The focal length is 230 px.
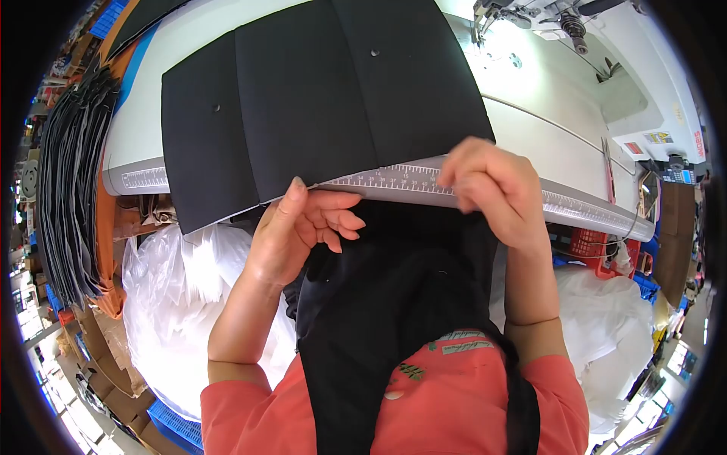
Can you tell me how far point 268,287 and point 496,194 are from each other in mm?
224

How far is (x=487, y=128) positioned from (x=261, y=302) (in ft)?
0.97

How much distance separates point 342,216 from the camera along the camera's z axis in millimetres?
224

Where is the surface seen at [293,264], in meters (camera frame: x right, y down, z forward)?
(-0.076, 0.030, 0.237)

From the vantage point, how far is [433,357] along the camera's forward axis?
0.21 metres

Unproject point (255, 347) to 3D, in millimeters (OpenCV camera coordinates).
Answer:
(-149, 154, 266)

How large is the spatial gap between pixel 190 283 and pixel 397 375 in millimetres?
549

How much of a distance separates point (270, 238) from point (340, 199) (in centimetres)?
7.4

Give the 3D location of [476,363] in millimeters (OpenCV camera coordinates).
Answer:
(114, 130, 191)

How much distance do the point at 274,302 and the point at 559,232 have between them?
3.931 ft

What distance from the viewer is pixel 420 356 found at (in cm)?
21.7

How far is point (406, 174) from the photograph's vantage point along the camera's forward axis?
0.674 feet

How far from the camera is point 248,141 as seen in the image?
18.8cm

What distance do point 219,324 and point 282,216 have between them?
0.20 meters

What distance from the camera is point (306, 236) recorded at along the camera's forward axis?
0.813 feet

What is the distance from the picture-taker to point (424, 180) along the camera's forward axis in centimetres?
20.8

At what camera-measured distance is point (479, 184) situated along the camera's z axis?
0.14 meters

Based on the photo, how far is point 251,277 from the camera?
207 mm
